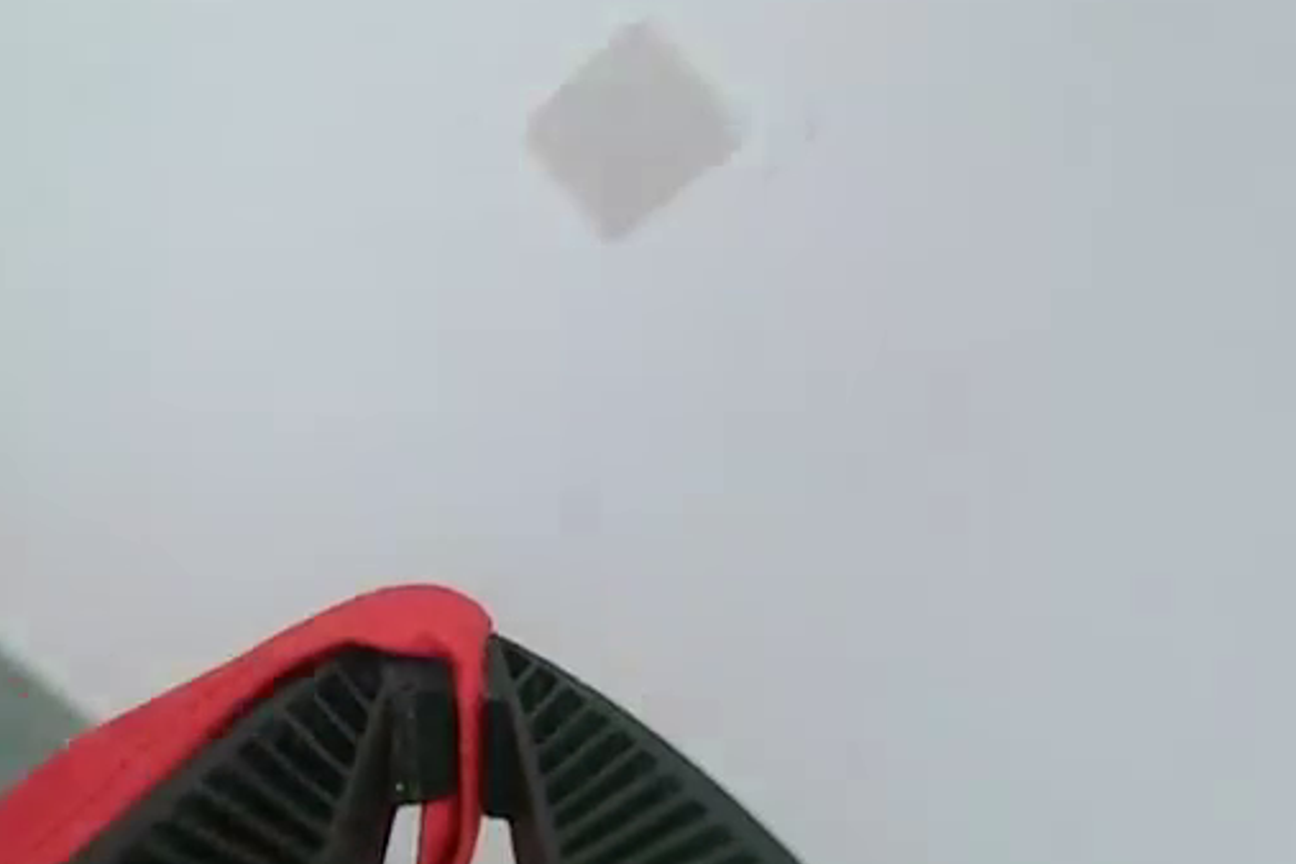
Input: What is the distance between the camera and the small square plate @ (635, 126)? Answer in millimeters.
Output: 430mm
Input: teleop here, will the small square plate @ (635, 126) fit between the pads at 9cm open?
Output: yes
